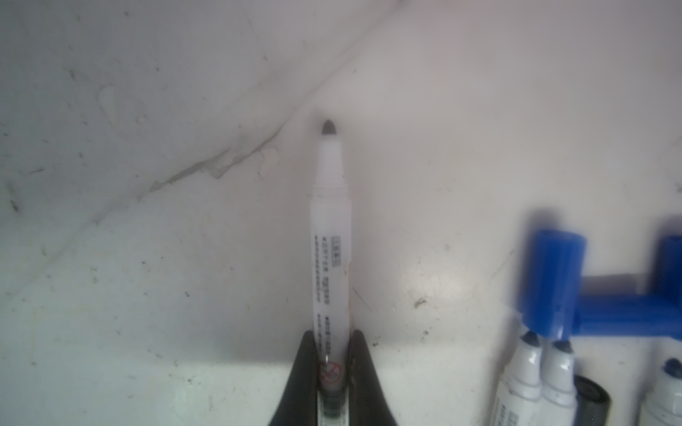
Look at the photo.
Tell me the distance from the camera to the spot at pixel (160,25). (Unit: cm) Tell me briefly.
The camera is 7.5 centimetres from the spot at pixel (160,25).
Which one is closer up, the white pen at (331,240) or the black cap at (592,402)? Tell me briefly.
The nearer one is the white pen.
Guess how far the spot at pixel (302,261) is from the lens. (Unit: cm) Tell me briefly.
Depth: 9.2 centimetres.
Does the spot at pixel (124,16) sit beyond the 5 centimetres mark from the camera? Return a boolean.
True
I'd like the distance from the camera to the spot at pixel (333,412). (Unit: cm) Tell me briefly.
8.3 centimetres.
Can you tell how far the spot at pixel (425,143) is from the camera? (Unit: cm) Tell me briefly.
Around 8.1 centimetres.
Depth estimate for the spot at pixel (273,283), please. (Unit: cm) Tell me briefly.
Around 9.4 centimetres.
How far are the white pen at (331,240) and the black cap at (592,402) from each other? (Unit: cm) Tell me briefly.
Around 12.0 centimetres, point to point.
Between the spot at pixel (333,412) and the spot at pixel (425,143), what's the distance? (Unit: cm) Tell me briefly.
I get 9.2 centimetres.
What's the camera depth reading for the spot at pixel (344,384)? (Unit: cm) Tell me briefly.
It's 8.3 centimetres away.
